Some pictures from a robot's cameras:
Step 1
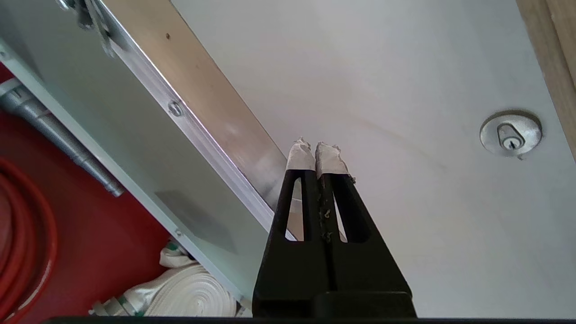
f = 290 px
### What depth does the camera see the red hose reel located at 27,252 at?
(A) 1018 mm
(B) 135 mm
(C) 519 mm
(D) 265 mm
(C) 519 mm

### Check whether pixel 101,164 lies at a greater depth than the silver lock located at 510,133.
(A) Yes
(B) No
(A) Yes

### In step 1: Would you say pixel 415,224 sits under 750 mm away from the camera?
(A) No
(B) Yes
(B) Yes

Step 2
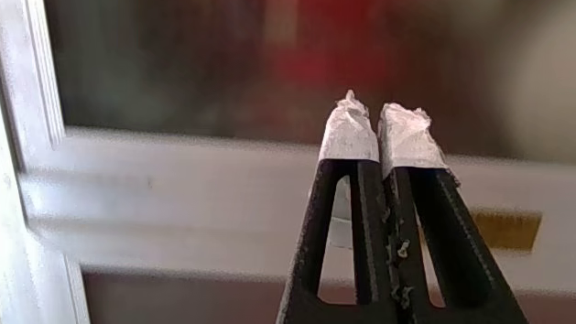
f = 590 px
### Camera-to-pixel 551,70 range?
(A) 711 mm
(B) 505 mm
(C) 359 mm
(C) 359 mm

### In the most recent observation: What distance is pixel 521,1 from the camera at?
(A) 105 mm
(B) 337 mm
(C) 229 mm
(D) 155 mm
(B) 337 mm

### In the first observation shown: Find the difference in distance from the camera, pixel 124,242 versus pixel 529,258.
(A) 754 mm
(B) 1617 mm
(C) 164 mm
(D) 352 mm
(D) 352 mm

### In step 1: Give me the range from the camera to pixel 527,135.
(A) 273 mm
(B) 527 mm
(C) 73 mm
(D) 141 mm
(A) 273 mm

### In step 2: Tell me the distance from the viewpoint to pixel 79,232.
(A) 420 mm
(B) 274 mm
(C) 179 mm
(A) 420 mm

